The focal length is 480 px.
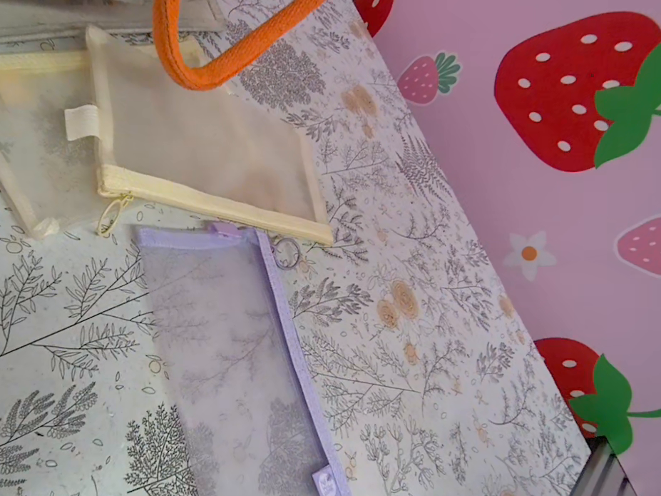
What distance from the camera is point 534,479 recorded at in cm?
51.4

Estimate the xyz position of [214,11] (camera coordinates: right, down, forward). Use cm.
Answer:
(-11.6, -21.5, 46.2)

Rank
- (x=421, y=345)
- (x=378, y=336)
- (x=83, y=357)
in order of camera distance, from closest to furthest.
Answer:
(x=83, y=357) < (x=378, y=336) < (x=421, y=345)

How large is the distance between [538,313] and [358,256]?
35.5 centimetres

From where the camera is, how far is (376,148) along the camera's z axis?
1.931 ft

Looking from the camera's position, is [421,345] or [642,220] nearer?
[421,345]

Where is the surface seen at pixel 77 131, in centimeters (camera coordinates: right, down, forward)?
(-15.8, -6.8, 27.6)

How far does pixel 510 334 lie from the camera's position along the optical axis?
2.033 ft

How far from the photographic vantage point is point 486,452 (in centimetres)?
47.4

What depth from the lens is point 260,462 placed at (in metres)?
0.29

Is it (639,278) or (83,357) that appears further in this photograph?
(639,278)

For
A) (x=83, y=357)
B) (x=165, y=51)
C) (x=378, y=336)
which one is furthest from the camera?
(x=378, y=336)

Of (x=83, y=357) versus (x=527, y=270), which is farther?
(x=527, y=270)

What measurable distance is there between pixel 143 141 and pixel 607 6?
575 mm

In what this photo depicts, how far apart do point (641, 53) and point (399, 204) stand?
31.4 cm

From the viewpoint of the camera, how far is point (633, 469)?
667 millimetres

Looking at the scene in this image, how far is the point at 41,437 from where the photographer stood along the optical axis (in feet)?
0.66

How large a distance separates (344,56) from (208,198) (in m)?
0.38

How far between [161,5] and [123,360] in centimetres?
17.6

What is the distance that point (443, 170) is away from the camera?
75.9 cm

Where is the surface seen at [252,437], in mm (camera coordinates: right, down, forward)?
(-50, 112, 291)

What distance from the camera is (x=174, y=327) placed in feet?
0.93

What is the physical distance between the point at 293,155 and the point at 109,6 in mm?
194
